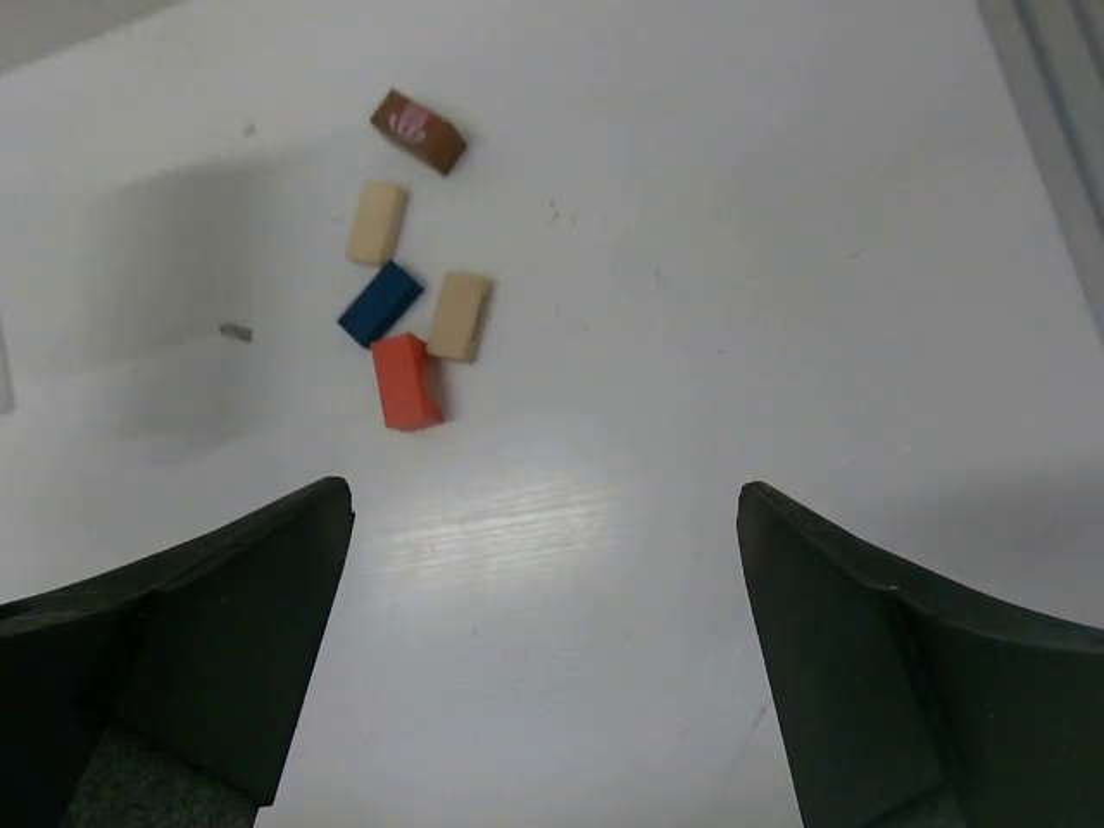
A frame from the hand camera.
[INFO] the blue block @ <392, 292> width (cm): 3
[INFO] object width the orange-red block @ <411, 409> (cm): 3
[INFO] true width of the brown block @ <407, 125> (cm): 3
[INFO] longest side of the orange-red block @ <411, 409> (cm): 6
